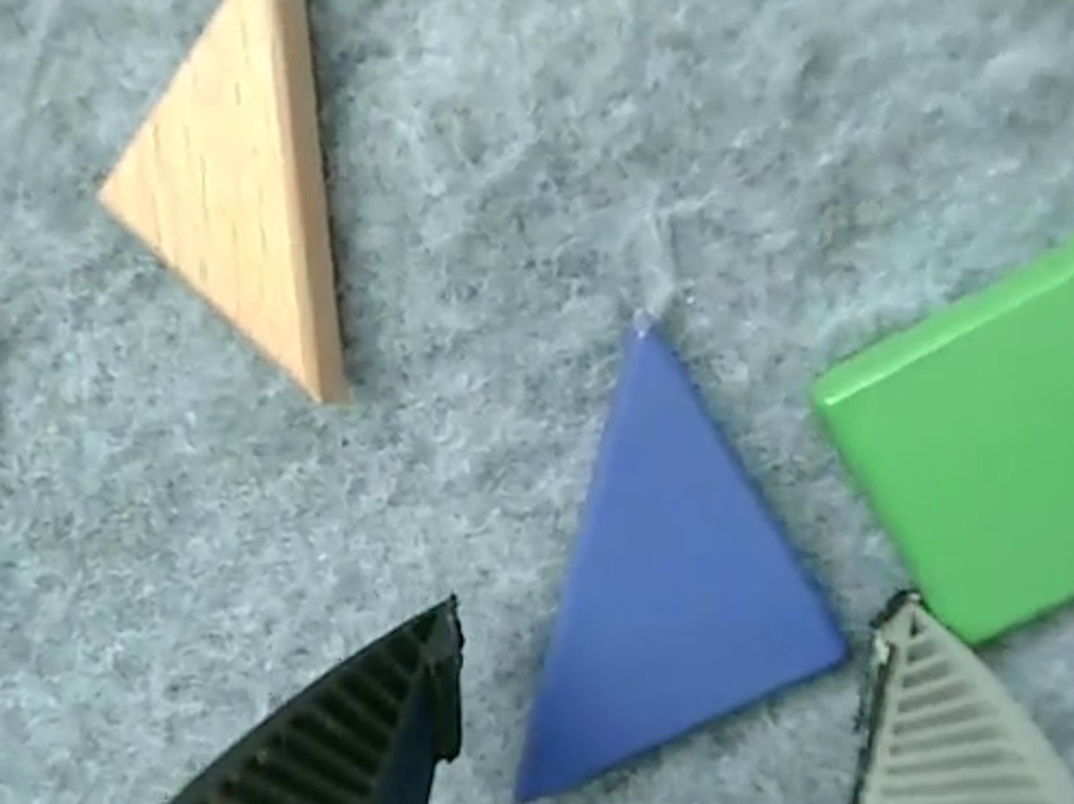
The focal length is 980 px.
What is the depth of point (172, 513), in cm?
12.9
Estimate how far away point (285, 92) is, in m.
0.102
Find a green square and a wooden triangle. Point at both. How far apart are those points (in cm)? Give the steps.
Green square: at (1027, 455), depth ≈ 10.3 cm
Wooden triangle: at (244, 194), depth ≈ 10.5 cm
Difference across the image ≈ 8.7 cm
Depth difference = 10.5 - 10.3 = 0.2 cm
Total distance = √(difference across the image² + depth difference²) = √(8.7² + 0.2²) = 8.7 cm
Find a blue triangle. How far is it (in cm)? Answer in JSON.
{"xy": [679, 596], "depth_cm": 11.7}
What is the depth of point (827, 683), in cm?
12.4
